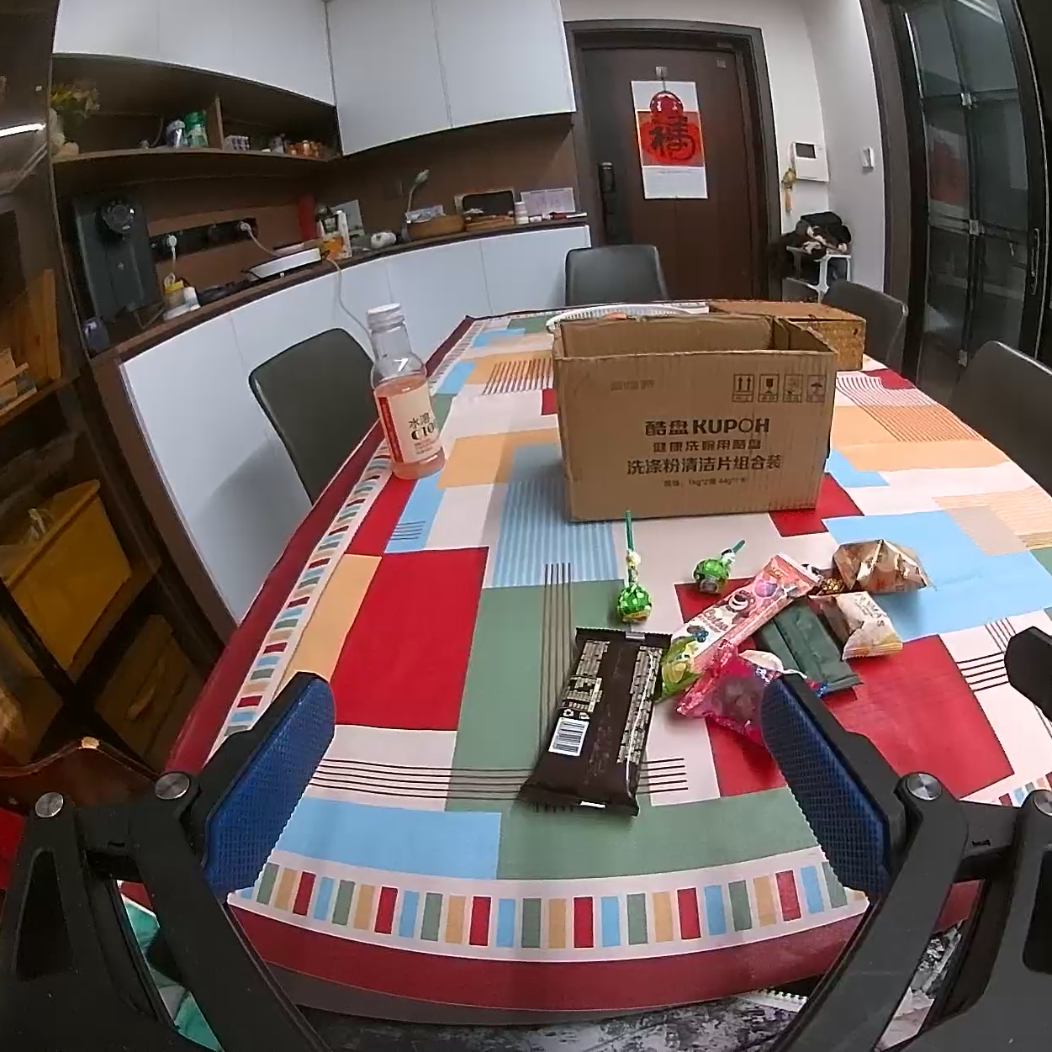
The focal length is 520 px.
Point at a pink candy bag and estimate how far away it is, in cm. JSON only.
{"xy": [726, 690], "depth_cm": 27.0}
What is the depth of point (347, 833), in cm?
23.4
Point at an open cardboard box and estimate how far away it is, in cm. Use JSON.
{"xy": [695, 417], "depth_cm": 38.5}
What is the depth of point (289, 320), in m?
1.252
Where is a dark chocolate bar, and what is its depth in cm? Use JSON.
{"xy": [600, 725], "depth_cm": 26.7}
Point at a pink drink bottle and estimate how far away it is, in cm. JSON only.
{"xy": [407, 409], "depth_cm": 52.5}
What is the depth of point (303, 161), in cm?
157.4
